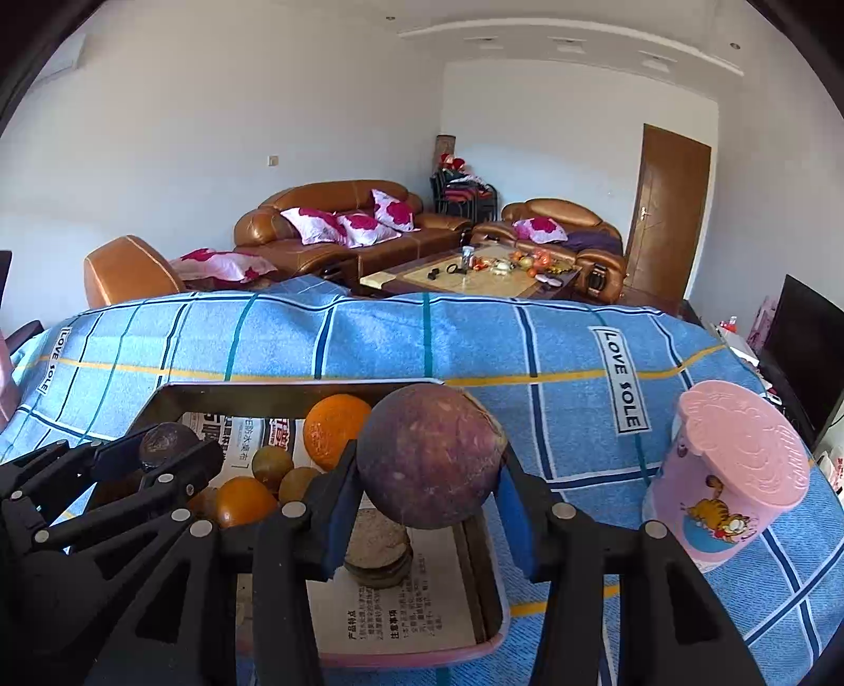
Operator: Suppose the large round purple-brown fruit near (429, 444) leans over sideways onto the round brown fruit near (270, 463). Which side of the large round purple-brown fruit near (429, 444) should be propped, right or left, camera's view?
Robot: left
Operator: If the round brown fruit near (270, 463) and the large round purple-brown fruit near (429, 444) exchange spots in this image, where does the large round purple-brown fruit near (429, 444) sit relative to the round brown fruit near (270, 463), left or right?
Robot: left
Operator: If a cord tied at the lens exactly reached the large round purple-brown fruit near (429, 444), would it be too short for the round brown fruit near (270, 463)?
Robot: yes
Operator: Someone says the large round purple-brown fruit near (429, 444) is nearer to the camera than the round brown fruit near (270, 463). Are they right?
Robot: yes
